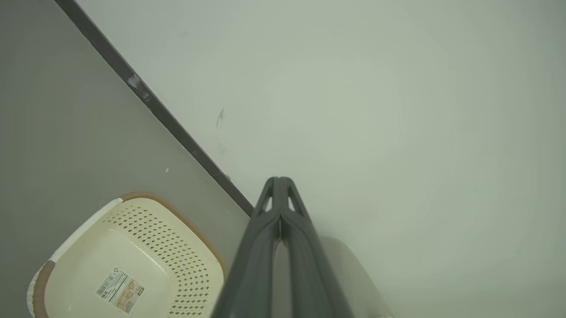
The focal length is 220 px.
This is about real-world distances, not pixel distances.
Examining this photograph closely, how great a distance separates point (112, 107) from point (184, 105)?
0.566ft

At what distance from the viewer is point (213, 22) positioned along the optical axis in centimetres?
45.6

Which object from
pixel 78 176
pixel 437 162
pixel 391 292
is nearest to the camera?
pixel 78 176

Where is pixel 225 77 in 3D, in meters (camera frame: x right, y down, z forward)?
(-0.149, -0.229, 0.531)

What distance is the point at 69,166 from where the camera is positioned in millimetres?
401

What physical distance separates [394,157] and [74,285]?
2.474 ft

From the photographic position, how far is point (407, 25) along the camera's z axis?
1.316ft

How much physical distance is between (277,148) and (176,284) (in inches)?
17.29

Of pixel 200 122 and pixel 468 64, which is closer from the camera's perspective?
pixel 468 64

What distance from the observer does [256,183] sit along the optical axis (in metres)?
0.755

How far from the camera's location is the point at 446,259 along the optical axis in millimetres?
855

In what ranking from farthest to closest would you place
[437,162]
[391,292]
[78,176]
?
1. [391,292]
2. [437,162]
3. [78,176]

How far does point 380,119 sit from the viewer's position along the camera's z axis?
0.535 metres

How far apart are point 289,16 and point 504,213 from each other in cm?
84.8

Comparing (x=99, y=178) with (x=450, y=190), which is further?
(x=450, y=190)

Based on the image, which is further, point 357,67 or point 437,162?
point 437,162

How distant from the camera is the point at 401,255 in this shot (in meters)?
0.882

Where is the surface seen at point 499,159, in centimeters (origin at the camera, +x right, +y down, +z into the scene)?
(56.0, -2.5, 53.7)

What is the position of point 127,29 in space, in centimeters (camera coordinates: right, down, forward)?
(-38.0, -33.7, 48.9)

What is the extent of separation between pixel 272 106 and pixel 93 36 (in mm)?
484

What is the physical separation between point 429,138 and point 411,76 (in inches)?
6.92

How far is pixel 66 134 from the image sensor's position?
41.4 cm

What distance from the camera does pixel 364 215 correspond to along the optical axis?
0.768m
